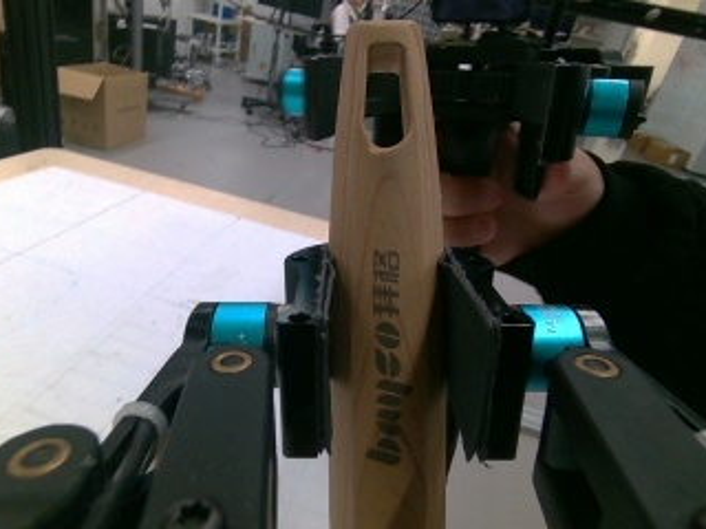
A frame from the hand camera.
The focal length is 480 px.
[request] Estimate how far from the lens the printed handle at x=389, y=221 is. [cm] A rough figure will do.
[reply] 9 centimetres
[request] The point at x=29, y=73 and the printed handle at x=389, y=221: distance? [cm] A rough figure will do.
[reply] 147 centimetres
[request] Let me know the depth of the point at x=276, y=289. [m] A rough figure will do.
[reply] 0.45 metres
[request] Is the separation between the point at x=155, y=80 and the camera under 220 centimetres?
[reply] no
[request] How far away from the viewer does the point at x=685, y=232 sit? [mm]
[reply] 261 millimetres
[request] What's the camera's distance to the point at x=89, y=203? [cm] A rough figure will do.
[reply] 52 centimetres
